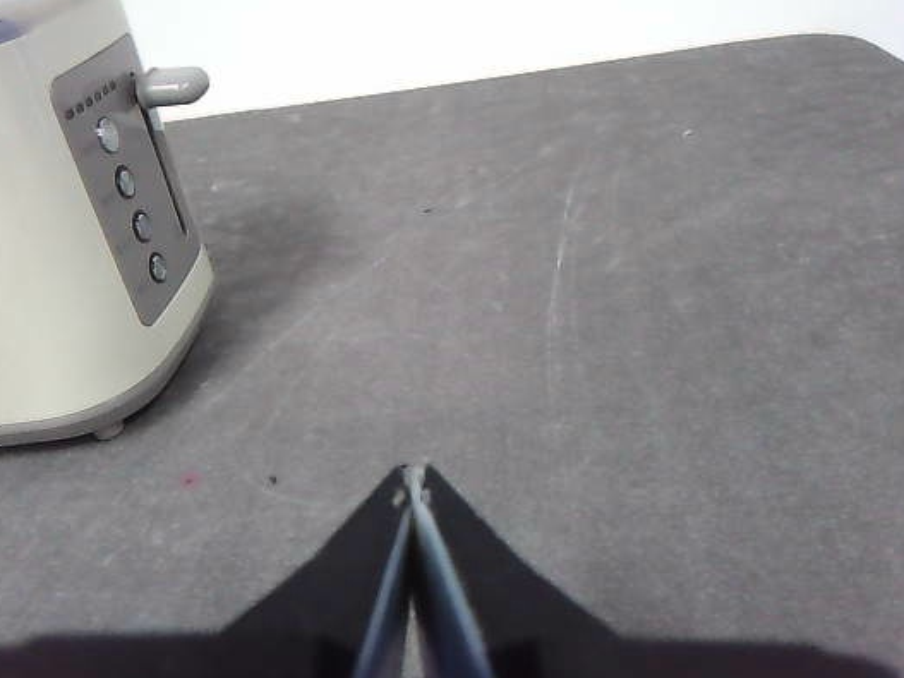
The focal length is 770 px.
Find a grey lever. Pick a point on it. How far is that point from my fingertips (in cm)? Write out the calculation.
Where the fingertips would meet: at (419, 523), depth ≈ 12.3 cm
Grey lever: at (172, 86), depth ≈ 34.3 cm
Forward = object depth − fingertip depth = 34.3 − 12.3 = 22.0 cm
Right of the fingertips ≈ -10.7 cm
Down from the fingertips ≈ -14.0 cm
Total distance = √(forward² + right² + down²) = √(22.0² + (-10.7)² + (-14.0)²) = 28.2 cm
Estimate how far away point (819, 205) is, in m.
0.444
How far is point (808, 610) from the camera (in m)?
0.238
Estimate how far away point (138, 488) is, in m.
0.328
